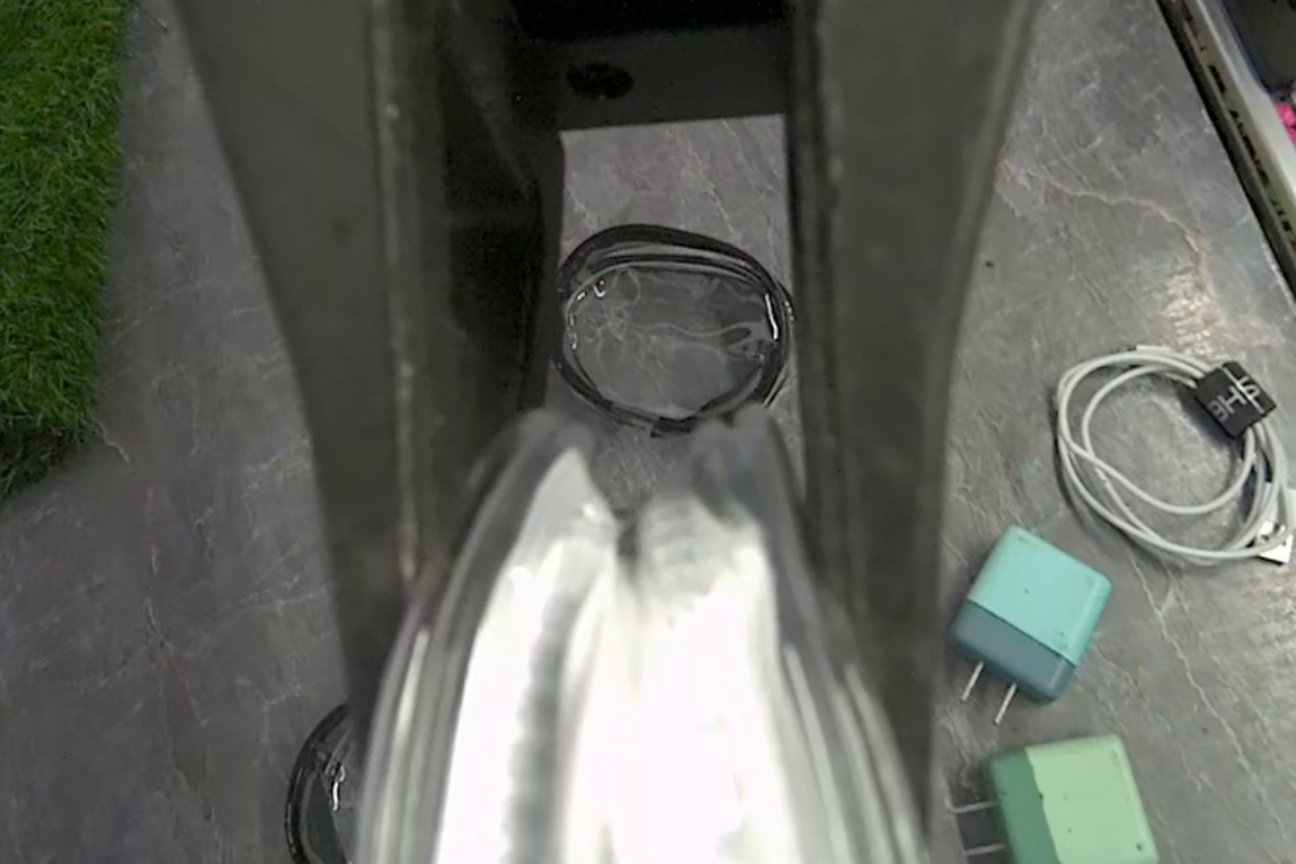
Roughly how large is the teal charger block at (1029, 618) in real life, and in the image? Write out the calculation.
Real span ≈ 4.7 cm
Opposite edges: (998, 674), (1066, 554)
Span in the image = √((1066 − 998)² + (674 − 554)²) = 138 px
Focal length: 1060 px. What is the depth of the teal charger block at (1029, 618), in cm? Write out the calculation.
Distance = focal length × real span ÷ span in the image = 1060 × 4.7 ÷ 138 = 36.1 cm
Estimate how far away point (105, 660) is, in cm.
47.6
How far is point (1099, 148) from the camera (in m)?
0.46
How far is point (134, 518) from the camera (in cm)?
49.9
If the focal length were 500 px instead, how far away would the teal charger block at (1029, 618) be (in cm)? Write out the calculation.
Distance = focal length × real span ÷ span in the image = 500 × 4.7 ÷ 138 = 17.0 cm
